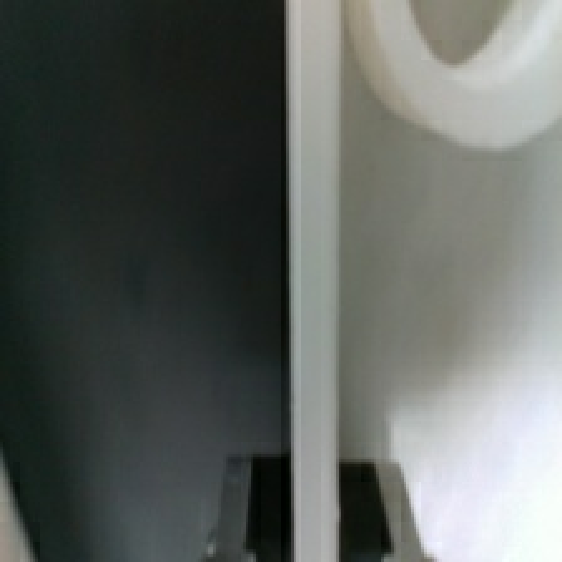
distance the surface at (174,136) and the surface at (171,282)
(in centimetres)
2.2
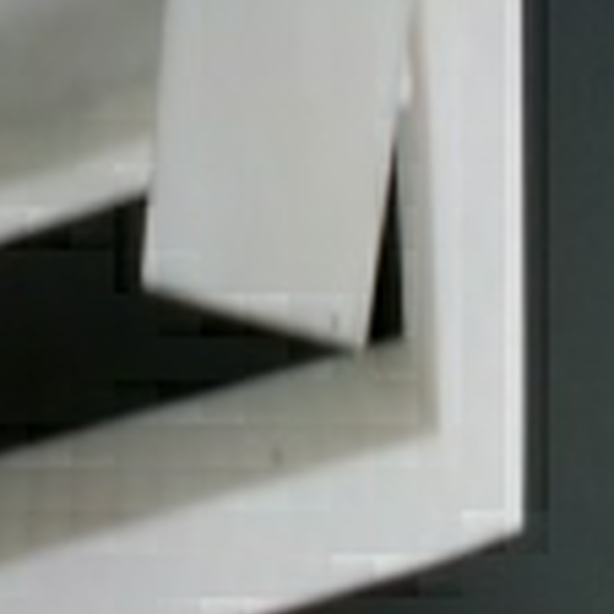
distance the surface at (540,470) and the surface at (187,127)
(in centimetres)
16.8
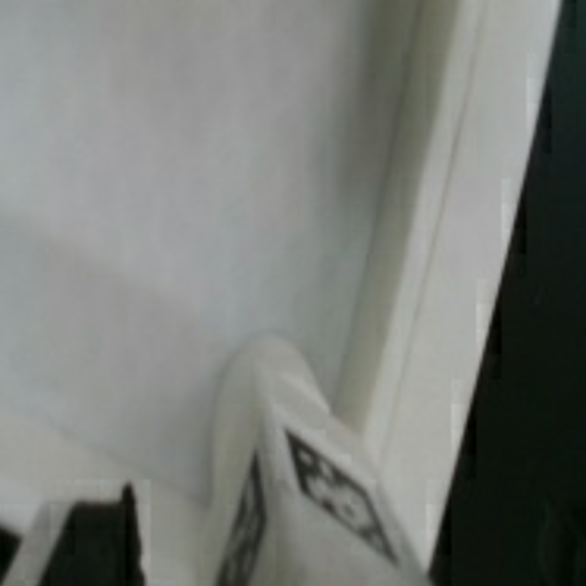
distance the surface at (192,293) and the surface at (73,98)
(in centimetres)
4.4
